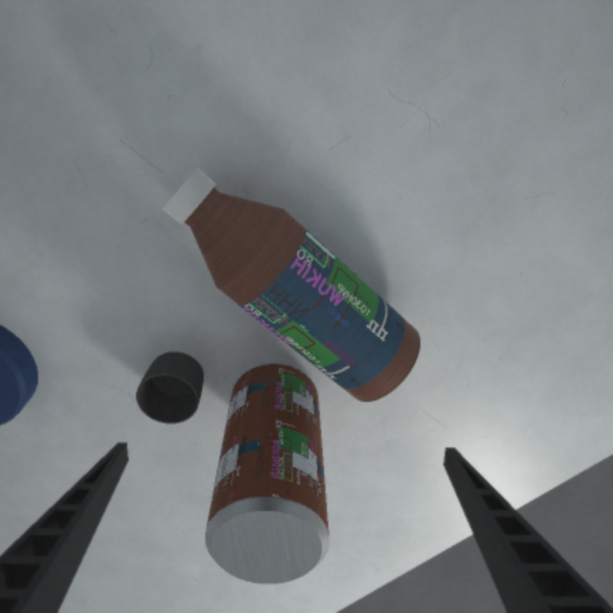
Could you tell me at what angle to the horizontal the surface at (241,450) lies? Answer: 90°
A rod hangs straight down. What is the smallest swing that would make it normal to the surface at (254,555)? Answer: 0°
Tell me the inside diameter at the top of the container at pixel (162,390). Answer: 4.1 centimeters
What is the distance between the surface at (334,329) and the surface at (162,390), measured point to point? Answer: 16.2 centimeters
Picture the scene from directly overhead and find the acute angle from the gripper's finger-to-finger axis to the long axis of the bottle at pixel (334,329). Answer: 42°
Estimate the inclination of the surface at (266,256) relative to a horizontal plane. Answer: 24°
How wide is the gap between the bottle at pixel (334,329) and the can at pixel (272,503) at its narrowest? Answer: 2.5 centimeters
